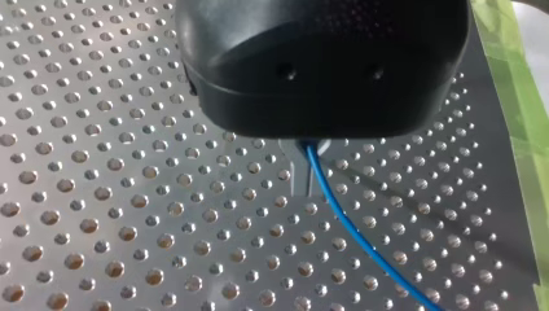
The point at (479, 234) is 0 mm above the tabletop.
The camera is 214 mm above the tabletop.
